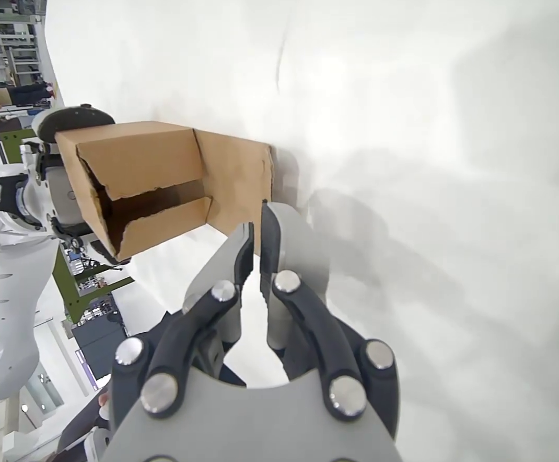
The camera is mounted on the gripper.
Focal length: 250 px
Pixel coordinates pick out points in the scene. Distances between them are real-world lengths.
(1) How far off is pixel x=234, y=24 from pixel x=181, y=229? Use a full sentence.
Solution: The direct distance between pixel x=181, y=229 and pixel x=234, y=24 works out to 138 millimeters.
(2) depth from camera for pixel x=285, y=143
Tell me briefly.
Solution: Judging by eye, pixel x=285, y=143 is 121 millimeters from the camera.
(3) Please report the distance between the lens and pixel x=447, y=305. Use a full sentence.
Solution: From where the picture was taken, pixel x=447, y=305 is about 94 millimeters away.
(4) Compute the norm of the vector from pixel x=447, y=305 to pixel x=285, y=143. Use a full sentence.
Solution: The vector from pixel x=447, y=305 to pixel x=285, y=143 has a length of 96 millimeters.
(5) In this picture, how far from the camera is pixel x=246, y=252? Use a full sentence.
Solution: From where the picture was taken, pixel x=246, y=252 is about 105 millimeters away.
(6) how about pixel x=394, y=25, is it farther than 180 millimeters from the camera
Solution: No.
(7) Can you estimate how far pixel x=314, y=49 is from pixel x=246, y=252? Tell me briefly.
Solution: Straight-line distance, pixel x=246, y=252 to pixel x=314, y=49: 86 millimeters.
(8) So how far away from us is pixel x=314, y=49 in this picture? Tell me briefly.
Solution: The camera is separated from pixel x=314, y=49 by 93 millimeters.
